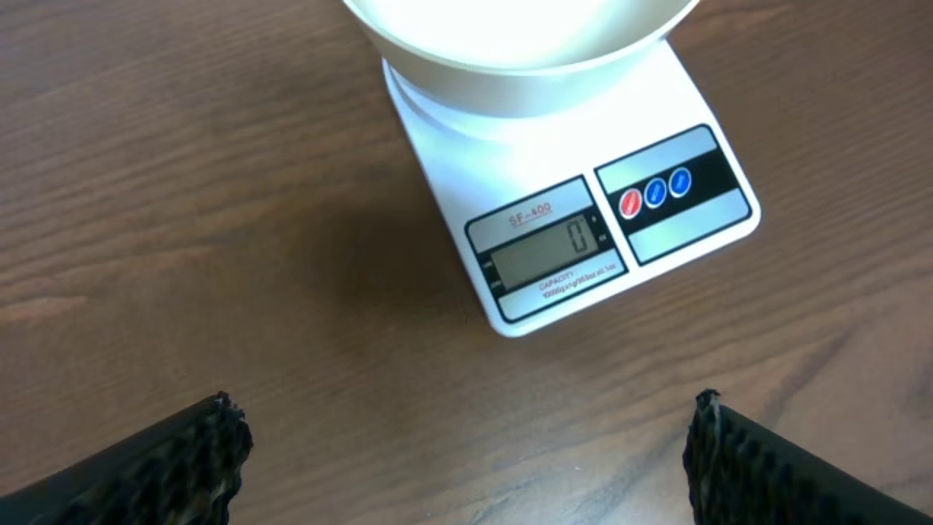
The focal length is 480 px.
Input: How wide is the grey display, so I know how far to open the claw, in centimetres?
Output: Just about 1.9 cm.
Input: What's the end-to-end length of the grey display, in centimetres?
Output: My estimate is 5.1 cm.
Input: How far does the camera sit from the grey display, in centimetres?
Output: About 23.8 cm from the camera.
Input: What depth would a depth sensor at the camera report for the scale, in centimetres?
Output: That's 24.1 cm.
Input: How far does the blue TARE button @ [681, 180] lie from the point of view of this shot, in centimetres?
Output: I'd estimate 24.3 cm.
